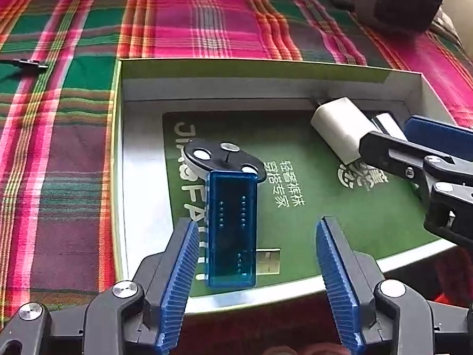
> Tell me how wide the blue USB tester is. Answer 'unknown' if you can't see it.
About 2.2 cm, judging by the image.
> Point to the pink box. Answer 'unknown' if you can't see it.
unknown
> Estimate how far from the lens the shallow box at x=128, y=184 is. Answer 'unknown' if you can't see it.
The camera is 17.0 cm from the shallow box at x=128, y=184.
